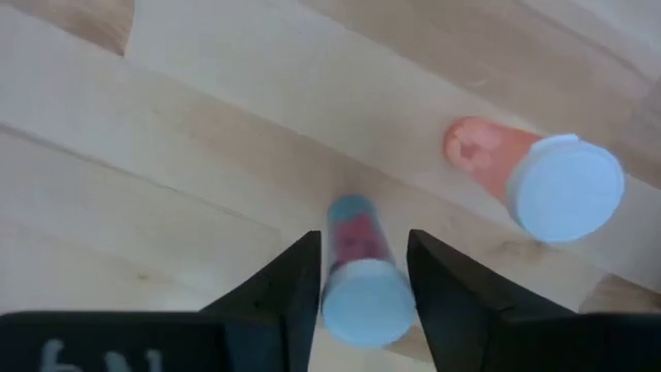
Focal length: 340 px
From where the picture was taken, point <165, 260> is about 15.7 cm away.
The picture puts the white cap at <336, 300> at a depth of 8.4 cm.
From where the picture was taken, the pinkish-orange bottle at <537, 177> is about 8.2 cm away.
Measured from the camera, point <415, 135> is 13.9 cm away.
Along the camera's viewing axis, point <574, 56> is 13.0 cm out.
